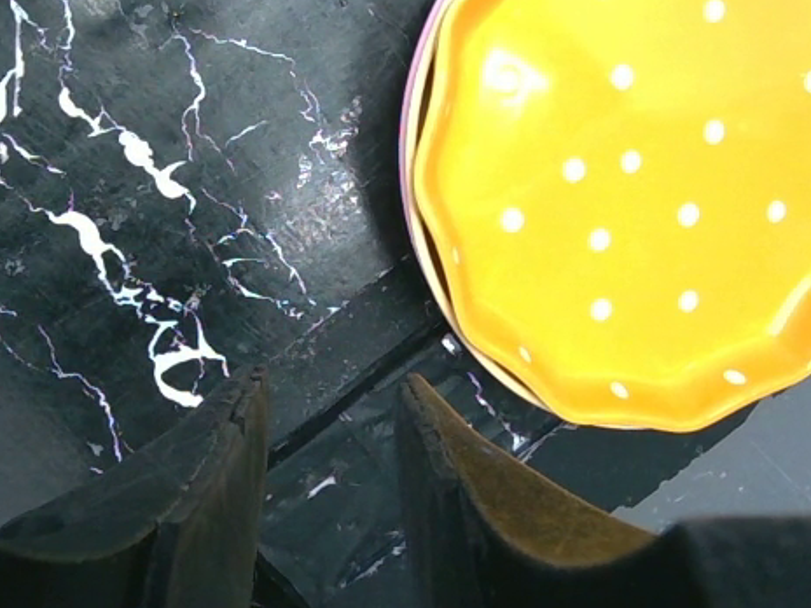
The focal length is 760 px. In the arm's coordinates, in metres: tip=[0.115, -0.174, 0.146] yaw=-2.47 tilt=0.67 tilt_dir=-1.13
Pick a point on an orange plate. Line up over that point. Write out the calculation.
Orange plate: pixel (679, 126)
Spot straight below the gripper: (267, 261)
Error right in the image ≈ 0.140 m
Error up in the image ≈ 0.049 m
Image right, in the arm's axes = (cos(yaw), sin(yaw)) = (cos(-2.47), sin(-2.47)) = (-0.783, -0.622)
Image up, in the arm's axes = (-sin(yaw), cos(yaw)) = (0.622, -0.783)
Move = error right * image right + error up * image up = 0.140 * (-0.783, -0.622) + 0.049 * (0.622, -0.783) = (-0.079, -0.125) m
Goal = tip + move = (0.115, -0.174) + (-0.079, -0.125) = (0.036, -0.299) m
Distance to move = sqrt((-0.079)^2 + (-0.125)^2) = 0.148 m
Lined up to begin with (within 0.02 m)? 0.148 >= 0.02, so no
